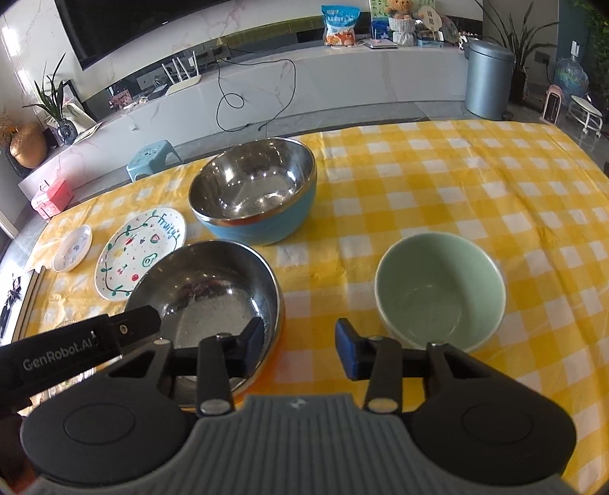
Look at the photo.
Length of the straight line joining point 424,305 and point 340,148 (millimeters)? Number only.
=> 258
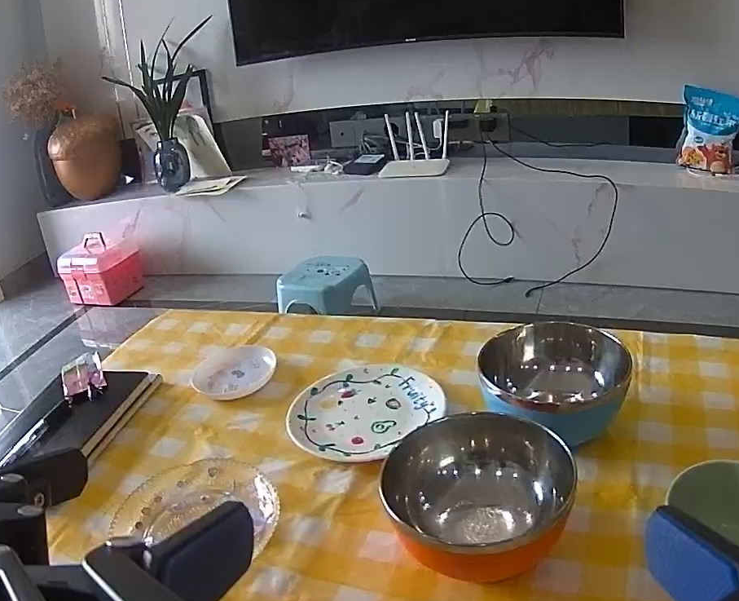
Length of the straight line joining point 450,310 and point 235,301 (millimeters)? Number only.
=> 683
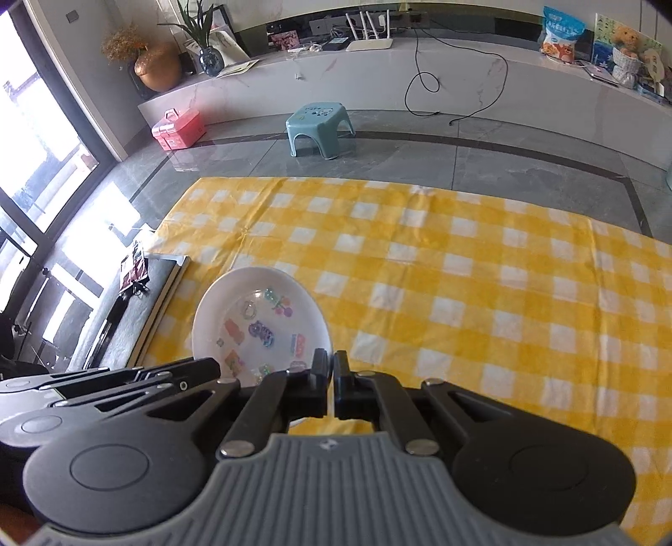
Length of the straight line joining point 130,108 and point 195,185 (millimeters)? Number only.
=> 2012
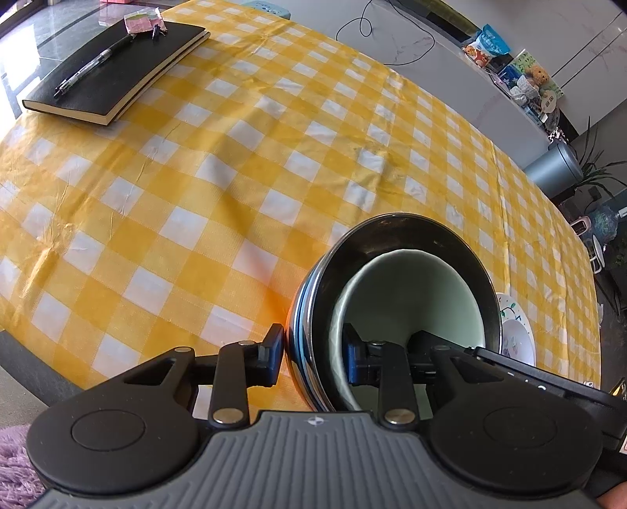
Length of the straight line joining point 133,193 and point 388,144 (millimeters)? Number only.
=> 283
